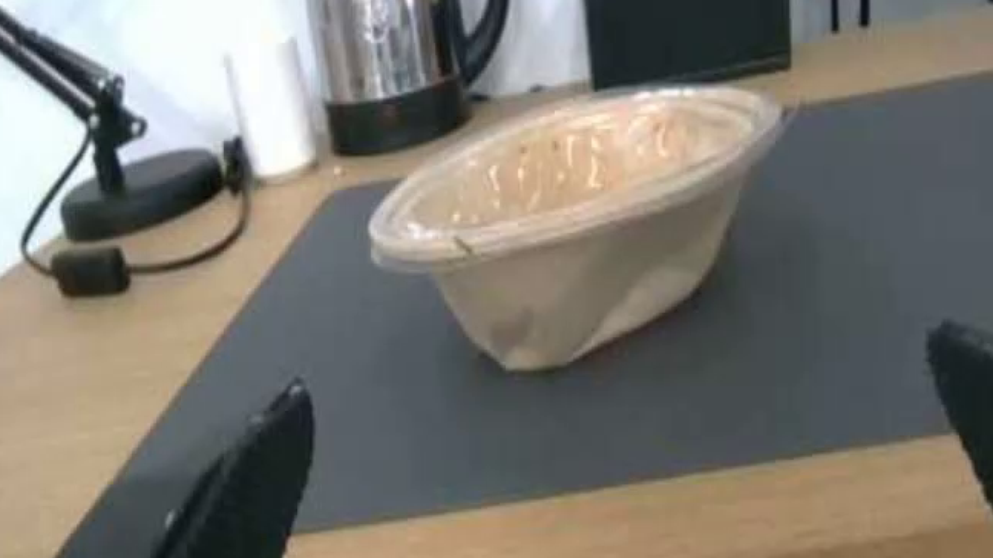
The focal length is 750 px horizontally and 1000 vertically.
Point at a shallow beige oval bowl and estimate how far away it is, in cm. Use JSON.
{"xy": [576, 210], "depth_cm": 29.3}
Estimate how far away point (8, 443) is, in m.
0.39
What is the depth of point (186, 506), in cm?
8.8
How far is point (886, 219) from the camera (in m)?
0.42
